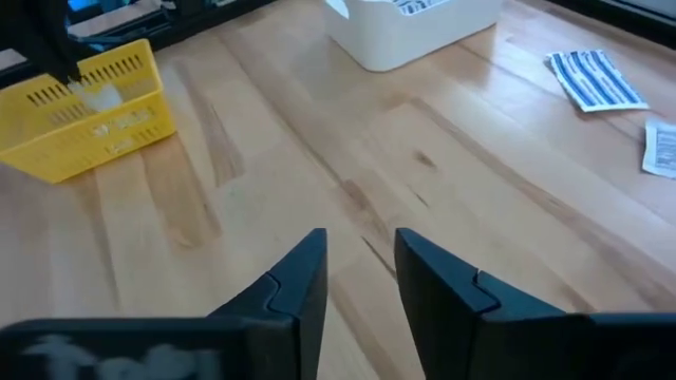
The gripper should back off from the small white packet at x=660, y=131; which way should it move sideways?
Answer:
left
Based on this photo, does the end effector appear left of the blue-and-white striped packet at x=593, y=80? Reply YES or NO.
Answer:
YES
